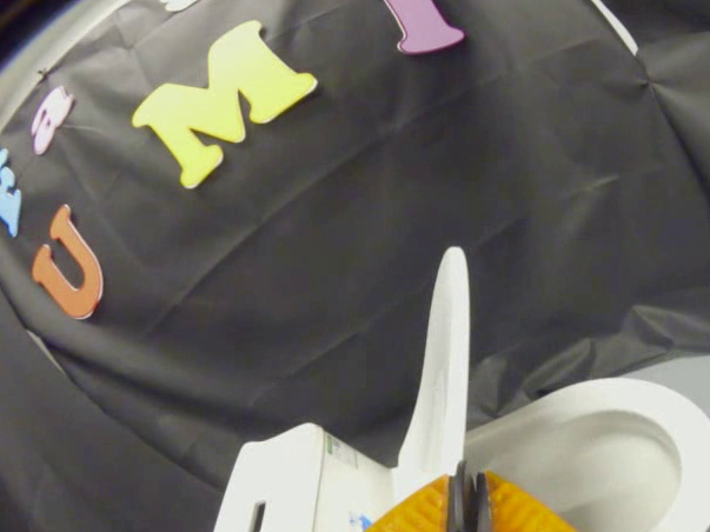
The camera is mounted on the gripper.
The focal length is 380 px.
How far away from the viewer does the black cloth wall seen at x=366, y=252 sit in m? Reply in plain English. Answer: Maybe 0.948 m.
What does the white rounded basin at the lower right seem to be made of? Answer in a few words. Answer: Smooth, hard plastic or ceramic
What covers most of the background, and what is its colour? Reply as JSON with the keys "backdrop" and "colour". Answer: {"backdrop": "wrinkled sheet", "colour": "black"}
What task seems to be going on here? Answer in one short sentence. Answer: A gripper with orange fingers seems to be reaching for or handling a white object.
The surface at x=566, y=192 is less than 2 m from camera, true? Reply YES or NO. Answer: YES.
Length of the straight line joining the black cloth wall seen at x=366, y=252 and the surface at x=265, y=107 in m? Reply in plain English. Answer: approx 0.492 m
